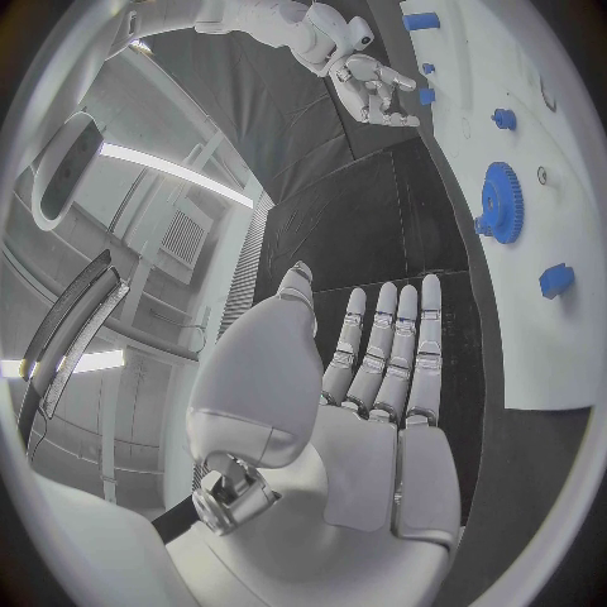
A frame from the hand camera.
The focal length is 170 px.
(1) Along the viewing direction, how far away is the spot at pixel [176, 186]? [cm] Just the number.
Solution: 168.1
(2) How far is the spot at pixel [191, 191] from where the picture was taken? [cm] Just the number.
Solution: 196.6
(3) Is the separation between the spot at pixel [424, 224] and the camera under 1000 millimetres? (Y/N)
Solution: Y
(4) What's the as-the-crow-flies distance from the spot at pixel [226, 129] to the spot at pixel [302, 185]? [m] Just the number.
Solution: 0.745
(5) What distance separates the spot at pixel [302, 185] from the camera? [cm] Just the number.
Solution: 136.8
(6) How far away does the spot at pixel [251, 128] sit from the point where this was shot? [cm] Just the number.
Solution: 98.4
